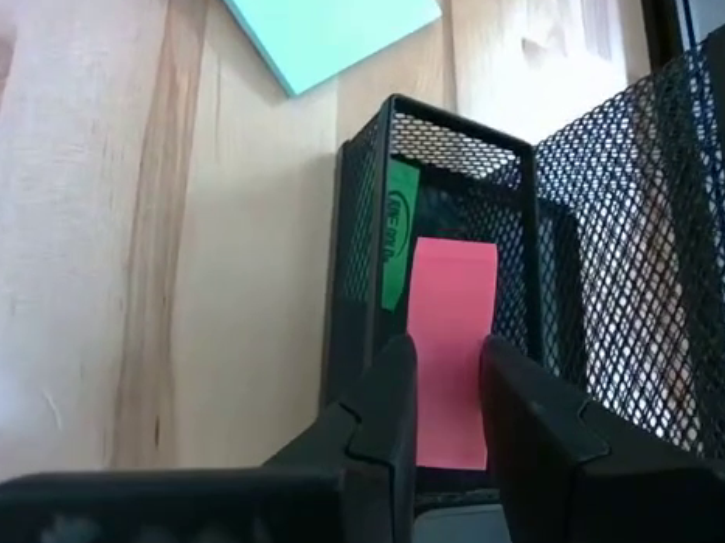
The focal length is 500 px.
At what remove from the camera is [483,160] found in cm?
16.4

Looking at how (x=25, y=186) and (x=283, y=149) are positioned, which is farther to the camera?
(x=283, y=149)

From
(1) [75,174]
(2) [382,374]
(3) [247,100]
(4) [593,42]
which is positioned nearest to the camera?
(2) [382,374]

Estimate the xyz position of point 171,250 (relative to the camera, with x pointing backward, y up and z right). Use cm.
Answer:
(-14.2, 0.6, -5.1)

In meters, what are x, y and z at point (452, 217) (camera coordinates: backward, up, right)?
(-0.179, 0.019, 0.033)

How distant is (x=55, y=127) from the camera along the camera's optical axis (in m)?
0.137

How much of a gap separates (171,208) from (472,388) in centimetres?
9.5

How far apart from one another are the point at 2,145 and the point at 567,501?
0.479 feet

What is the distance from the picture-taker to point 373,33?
0.593 feet

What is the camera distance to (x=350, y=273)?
0.479ft

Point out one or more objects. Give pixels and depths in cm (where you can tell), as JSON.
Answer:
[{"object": "pink eraser", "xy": [450, 345], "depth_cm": 10.3}, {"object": "organizer", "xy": [598, 197]}]

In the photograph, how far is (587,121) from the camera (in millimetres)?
137

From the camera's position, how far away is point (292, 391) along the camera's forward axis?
0.148 meters

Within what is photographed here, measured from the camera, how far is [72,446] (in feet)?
0.407

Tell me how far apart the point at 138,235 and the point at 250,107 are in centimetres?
5.2

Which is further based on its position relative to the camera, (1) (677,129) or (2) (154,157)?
(2) (154,157)

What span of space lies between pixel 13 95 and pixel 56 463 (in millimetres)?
91

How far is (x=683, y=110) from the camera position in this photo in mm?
110
